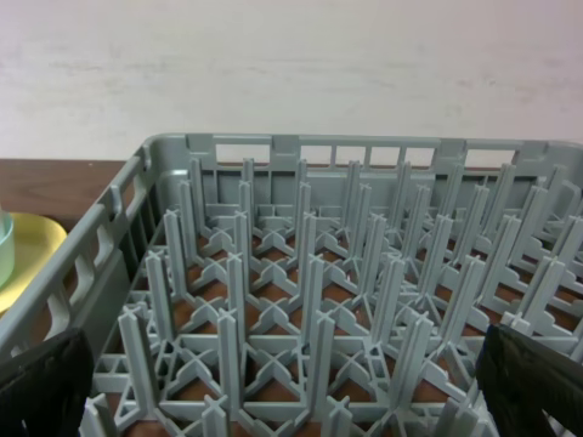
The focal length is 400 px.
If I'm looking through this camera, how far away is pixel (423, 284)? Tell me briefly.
Looking through the camera, pixel (423, 284) is about 34.4cm away.
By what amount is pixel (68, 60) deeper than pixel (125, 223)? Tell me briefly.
The additional distance from the camera to pixel (68, 60), beyond pixel (125, 223), is 18.9cm.
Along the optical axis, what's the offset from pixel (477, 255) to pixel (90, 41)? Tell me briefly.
The additional distance from the camera to pixel (90, 41), beyond pixel (477, 255), is 9.6cm.
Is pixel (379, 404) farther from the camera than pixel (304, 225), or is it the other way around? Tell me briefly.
Between pixel (379, 404) and pixel (304, 225), the one lying at greater depth is pixel (304, 225).
